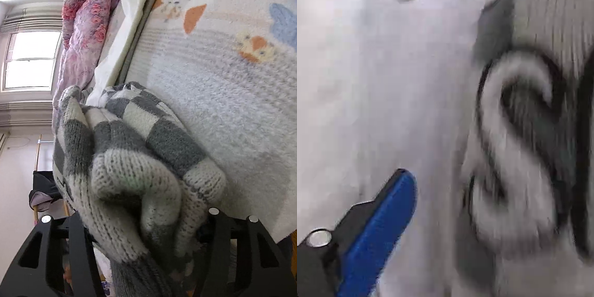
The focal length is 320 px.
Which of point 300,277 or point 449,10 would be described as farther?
point 449,10

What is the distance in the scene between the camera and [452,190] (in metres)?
0.173

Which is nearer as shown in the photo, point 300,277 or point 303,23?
point 300,277

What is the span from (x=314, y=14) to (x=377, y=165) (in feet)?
0.249

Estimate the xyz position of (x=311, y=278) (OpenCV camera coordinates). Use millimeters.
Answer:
(-33, 32, 67)

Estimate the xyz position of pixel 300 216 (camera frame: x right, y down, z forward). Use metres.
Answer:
(-0.072, 0.035, 0.142)

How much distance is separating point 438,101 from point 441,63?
19 mm

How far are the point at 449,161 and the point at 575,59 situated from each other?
0.328ft

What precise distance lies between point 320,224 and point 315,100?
5.9 centimetres

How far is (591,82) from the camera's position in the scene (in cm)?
8.1

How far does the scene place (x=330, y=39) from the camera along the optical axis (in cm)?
13.2

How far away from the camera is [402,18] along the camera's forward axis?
0.475 feet

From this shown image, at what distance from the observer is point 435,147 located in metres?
0.164

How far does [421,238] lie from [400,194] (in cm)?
6.8

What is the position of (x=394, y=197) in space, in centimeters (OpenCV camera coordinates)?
(-1.8, 1.7, 10.9)

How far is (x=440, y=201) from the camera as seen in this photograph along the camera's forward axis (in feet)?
0.565

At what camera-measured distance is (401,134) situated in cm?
15.6

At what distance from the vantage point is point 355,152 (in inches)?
5.84

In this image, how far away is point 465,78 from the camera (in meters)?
0.163

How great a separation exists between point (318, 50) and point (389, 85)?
1.51 inches
